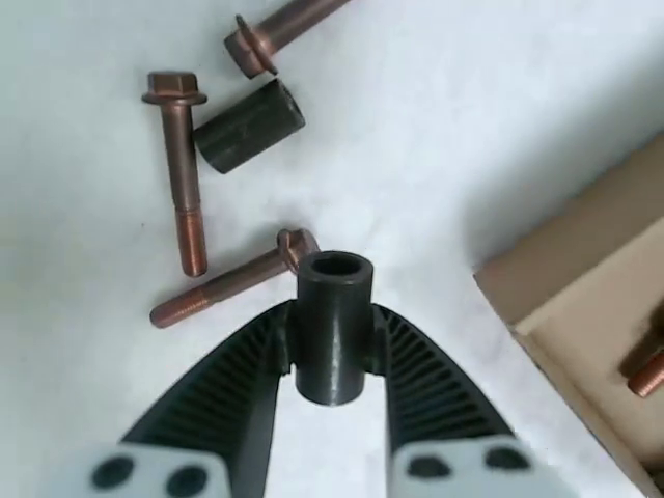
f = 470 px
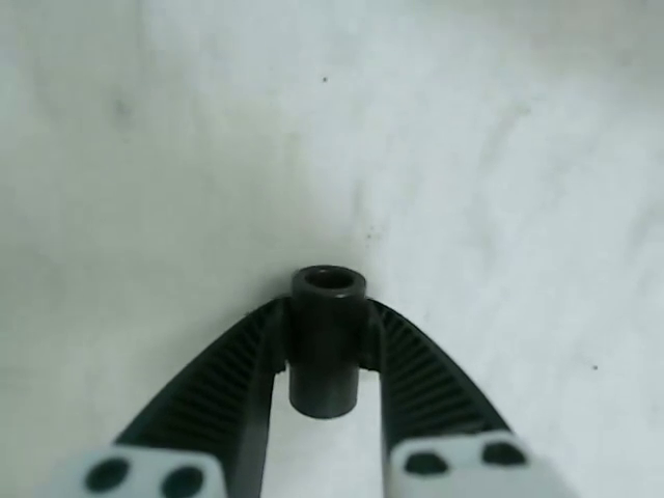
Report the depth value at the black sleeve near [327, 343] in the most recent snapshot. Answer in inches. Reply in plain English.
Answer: Maybe 5 inches.
